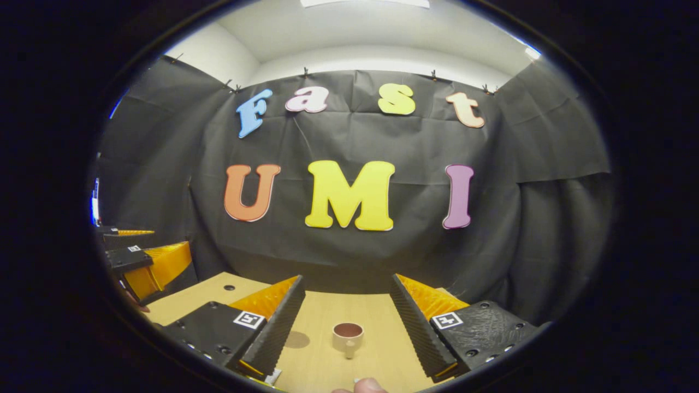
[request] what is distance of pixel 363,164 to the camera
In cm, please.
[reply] I'd estimate 70.7 cm.
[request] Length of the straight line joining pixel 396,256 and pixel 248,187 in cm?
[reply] Just about 75.1 cm.
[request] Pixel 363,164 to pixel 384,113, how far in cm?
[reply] The distance is about 32.3 cm.
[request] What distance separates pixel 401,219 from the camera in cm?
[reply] Around 67.3 cm.
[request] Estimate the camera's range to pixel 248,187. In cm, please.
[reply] Estimated at 72.5 cm.
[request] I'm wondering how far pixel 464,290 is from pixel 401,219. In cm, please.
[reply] It comes to 56.6 cm.
